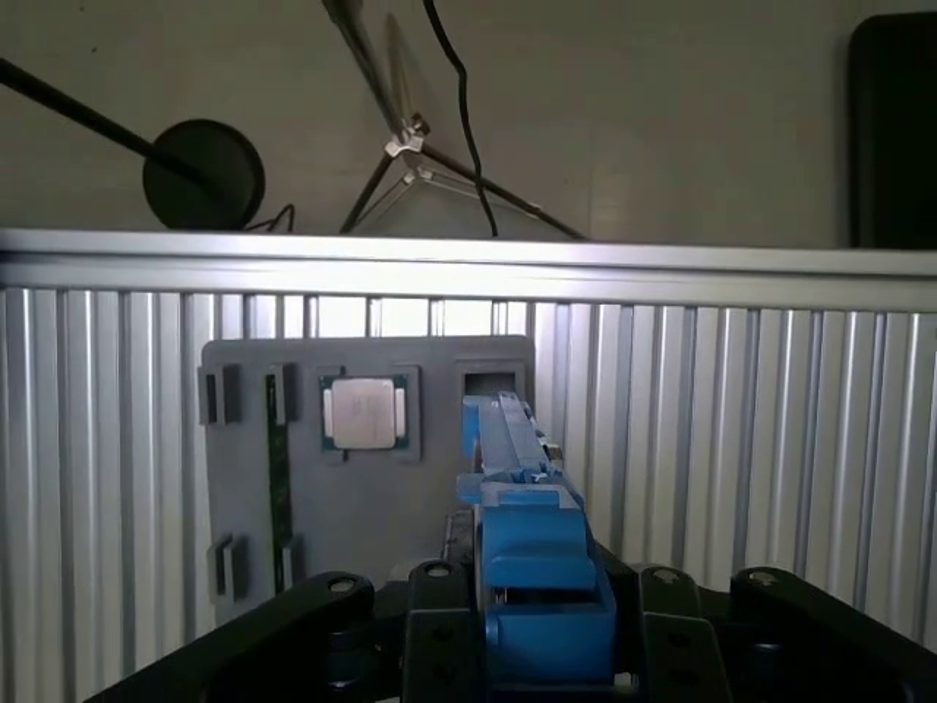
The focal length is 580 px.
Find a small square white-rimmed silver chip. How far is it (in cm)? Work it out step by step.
Location: (359, 403)
Opposite edges: (360, 378), (360, 448)
Apparent size = 448 - 378 = 70 px
Real size ≈ 4.2 cm
Distance = focal length * real size / apparent size = 580 * 4.2 / 70 = 34.8 cm
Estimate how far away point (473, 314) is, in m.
0.364
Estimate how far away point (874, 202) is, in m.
1.075
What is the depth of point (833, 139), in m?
1.161
